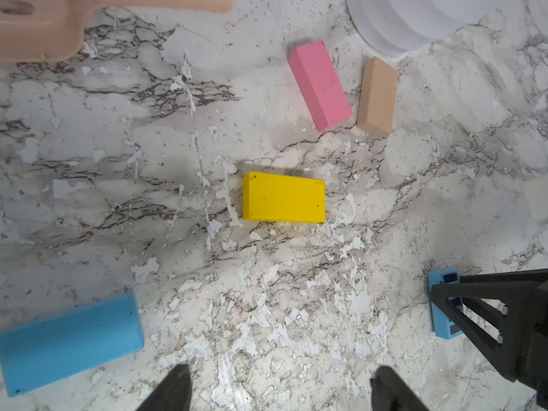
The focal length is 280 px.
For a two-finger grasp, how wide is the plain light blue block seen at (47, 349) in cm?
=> About 3.0 cm.
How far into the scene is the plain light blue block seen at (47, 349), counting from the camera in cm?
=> About 13.6 cm.
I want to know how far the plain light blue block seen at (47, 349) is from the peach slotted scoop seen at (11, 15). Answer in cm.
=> About 15.2 cm.
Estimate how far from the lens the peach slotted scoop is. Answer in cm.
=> About 13.3 cm.
